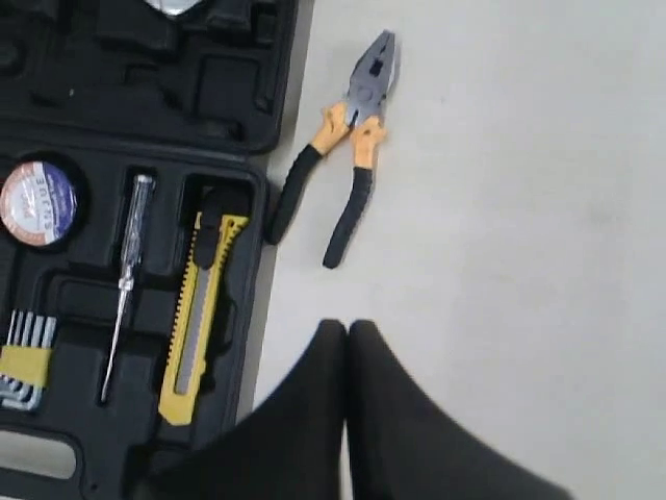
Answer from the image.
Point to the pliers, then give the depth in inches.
(358, 109), 13.0 inches

